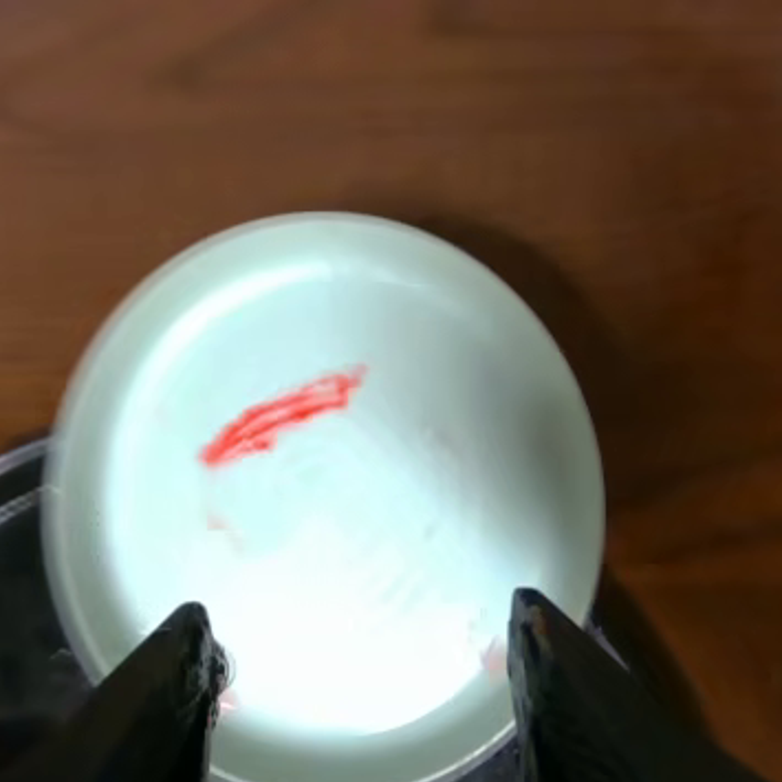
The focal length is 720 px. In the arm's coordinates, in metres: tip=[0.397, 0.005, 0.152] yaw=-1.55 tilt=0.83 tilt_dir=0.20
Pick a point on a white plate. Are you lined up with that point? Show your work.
White plate: pixel (327, 472)
Spot straight below the gripper: (429, 672)
Error right in the image ≈ -0.033 m
Error up in the image ≈ 0.065 m
Image right, in the arm's axes = (cos(yaw), sin(yaw)) = (cos(-1.55), sin(-1.55)) = (0.021, -1.000)
Image up, in the arm's axes = (-sin(yaw), cos(yaw)) = (1.000, 0.021)
Move = error right × image right + error up × image up = -0.033 × (0.021, -1.000) + 0.065 × (1.000, 0.021) = (0.064, 0.034) m
New position = tip + move = (0.397, 0.005) + (0.064, 0.034) = (0.461, 0.039) m
Distance to move = √(0.064² + 0.034²) = 0.072 m
Lined up (within 0.02 m)? 0.072 ≥ 0.02, so no
